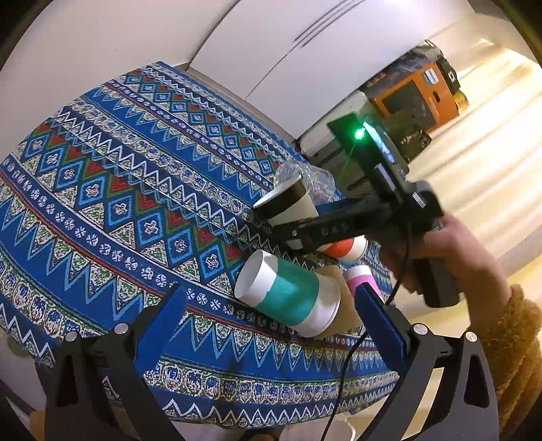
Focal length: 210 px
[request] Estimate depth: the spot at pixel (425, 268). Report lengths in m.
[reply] It's about 0.154 m away.
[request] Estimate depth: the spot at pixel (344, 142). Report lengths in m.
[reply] It's about 0.169 m away.
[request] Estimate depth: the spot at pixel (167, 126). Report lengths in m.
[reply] It's about 0.241 m away.
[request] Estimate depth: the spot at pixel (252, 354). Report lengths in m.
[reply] It's about 0.182 m away.
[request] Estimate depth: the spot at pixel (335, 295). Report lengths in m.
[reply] It's about 0.196 m away.
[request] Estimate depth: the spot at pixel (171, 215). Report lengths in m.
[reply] It's about 0.195 m away.
